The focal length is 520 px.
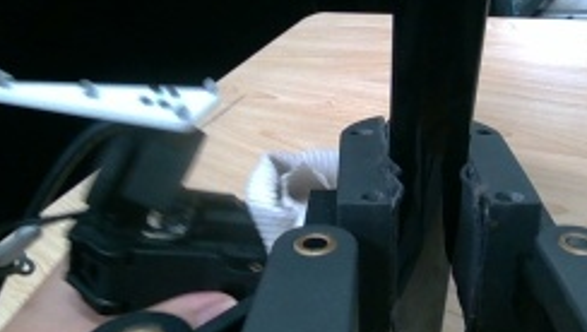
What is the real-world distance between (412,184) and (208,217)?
0.592 feet

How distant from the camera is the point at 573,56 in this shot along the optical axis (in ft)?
1.412

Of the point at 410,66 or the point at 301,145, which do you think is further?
the point at 301,145

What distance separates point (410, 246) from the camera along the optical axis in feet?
0.301

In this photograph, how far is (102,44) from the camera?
1.168 metres

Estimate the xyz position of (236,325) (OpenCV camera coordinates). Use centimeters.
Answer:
(-0.7, 2.1, 7.1)

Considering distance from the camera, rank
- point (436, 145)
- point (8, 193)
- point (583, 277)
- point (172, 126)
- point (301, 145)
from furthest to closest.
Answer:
point (8, 193) > point (301, 145) > point (172, 126) > point (436, 145) > point (583, 277)

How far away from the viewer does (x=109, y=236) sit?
0.724 ft

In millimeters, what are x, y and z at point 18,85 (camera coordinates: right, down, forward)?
(-98, -29, 203)

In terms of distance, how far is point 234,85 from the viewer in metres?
0.654

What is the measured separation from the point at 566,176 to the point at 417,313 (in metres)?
0.281

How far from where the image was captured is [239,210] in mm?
272

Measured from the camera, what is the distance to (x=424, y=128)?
0.082 metres

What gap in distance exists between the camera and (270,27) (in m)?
1.461

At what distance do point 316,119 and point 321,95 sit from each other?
45 mm

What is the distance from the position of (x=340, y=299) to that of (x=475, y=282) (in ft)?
0.093

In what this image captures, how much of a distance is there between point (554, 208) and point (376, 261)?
0.281 meters

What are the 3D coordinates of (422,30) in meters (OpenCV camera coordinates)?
(0.019, -0.020, 0.073)

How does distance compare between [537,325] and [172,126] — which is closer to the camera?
[537,325]

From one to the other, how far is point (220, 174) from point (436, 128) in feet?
1.426

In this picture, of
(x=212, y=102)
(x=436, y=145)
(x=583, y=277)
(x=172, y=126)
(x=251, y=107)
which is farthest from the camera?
(x=251, y=107)

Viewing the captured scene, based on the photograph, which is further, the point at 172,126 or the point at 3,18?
the point at 3,18

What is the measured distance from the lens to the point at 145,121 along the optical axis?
0.679 feet
